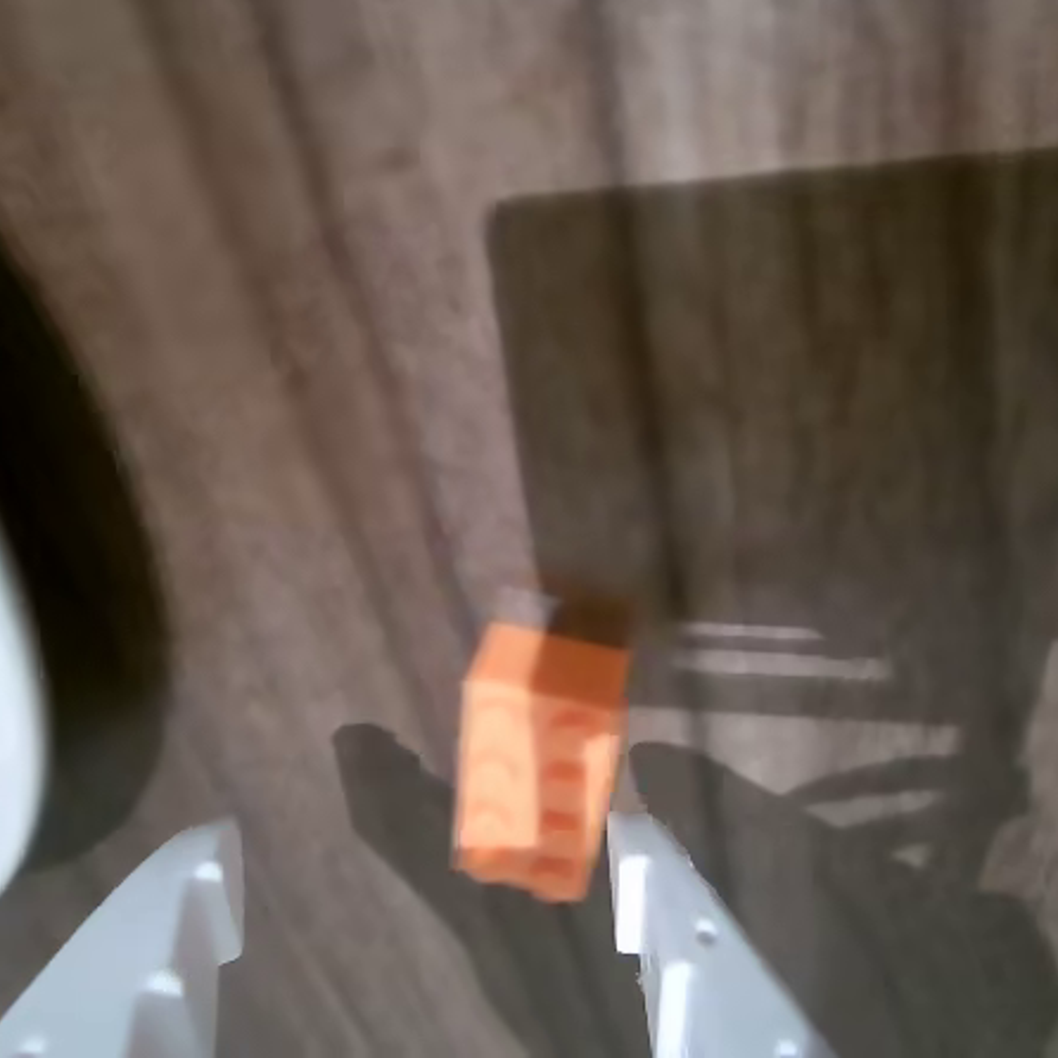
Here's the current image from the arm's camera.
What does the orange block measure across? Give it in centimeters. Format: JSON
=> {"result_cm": 1.9}
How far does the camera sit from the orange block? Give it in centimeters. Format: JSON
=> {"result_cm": 9.4}
